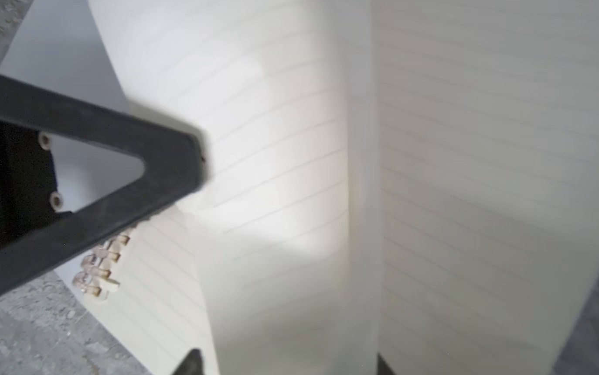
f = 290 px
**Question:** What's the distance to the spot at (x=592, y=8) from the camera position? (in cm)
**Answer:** approx. 12.5 cm

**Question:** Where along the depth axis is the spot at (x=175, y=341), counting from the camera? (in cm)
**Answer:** approx. 13.4 cm

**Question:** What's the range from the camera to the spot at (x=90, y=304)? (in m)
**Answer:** approx. 0.150 m

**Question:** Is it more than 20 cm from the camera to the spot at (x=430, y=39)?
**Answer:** no

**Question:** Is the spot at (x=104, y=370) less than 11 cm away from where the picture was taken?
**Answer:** no

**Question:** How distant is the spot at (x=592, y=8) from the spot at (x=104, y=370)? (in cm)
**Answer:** approx. 26.4 cm

